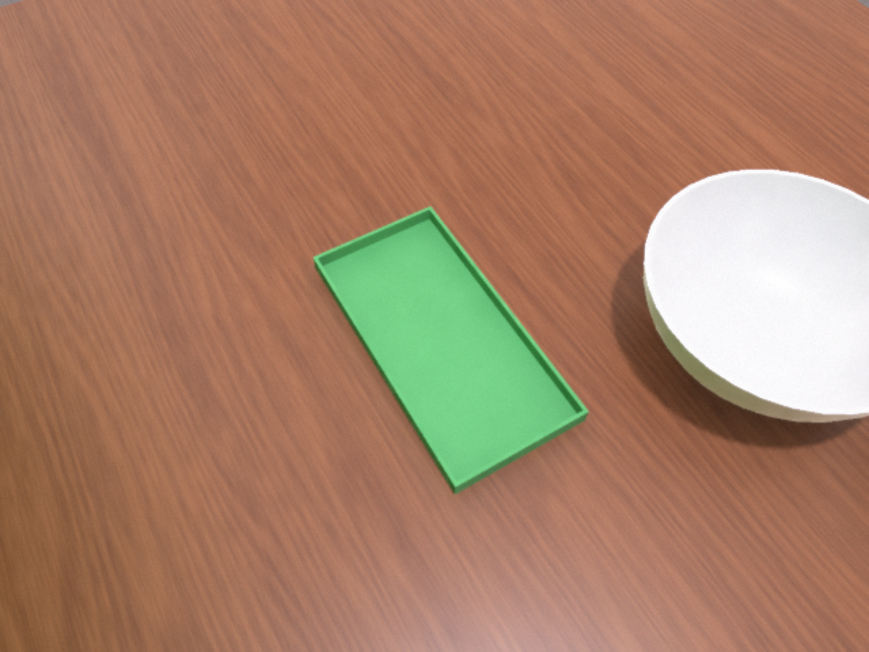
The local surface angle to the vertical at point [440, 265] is 90°.
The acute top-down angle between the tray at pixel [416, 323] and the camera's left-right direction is 60°.
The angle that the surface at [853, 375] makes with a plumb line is 45°.
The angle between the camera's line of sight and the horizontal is 57°.
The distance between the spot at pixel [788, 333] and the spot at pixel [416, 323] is 9.4 inches.
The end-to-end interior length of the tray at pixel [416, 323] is 7.1 inches.
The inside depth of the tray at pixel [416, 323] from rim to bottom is 0.4 inches.
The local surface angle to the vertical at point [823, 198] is 12°.
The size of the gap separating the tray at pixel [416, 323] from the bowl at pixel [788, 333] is 2.3 inches.
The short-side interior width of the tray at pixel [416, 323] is 3.4 inches.
